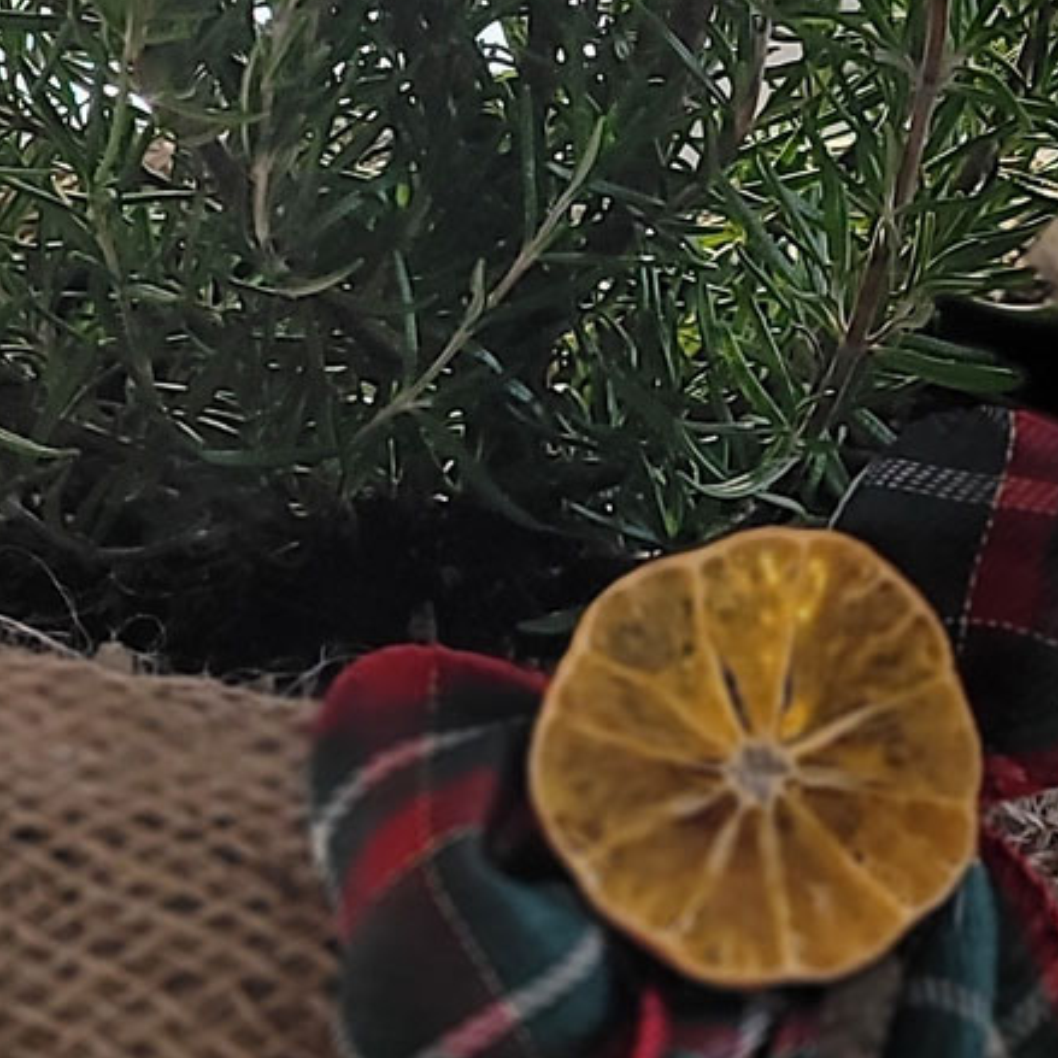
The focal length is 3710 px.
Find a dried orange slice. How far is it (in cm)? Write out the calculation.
Location: (760, 760)
Opposite edges: (716, 541), (803, 982)
Span in the image = √((803 − 716)² + (982 − 541)²) = 449 px
True span ≈ 4.6 cm
Depth = focal length × true span / span in the image = 3710 × 4.6 / 449 = 38.0 cm
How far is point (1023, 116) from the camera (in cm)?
45.3
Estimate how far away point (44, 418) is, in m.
0.465
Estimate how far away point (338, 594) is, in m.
0.477
